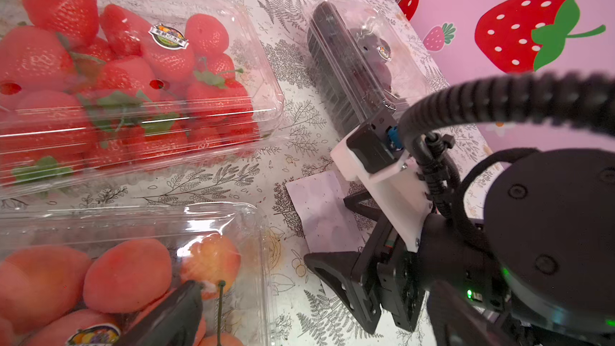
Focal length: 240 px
<question>Should the hand be moved left or right to match up with the sticker at (167, 36)?</question>
<answer>Left.</answer>
<question>depth of the sticker at (167, 36)</question>
<answer>Approx. 190 mm.</answer>
